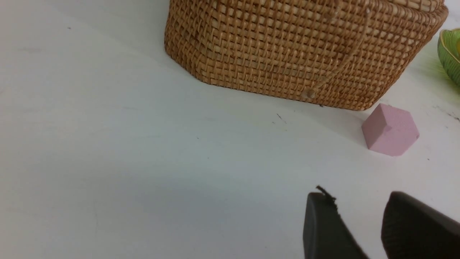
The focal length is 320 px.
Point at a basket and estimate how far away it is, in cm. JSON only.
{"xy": [294, 50], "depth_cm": 30.2}
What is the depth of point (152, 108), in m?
0.281
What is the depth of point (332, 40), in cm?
29.7
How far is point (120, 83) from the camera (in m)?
0.290
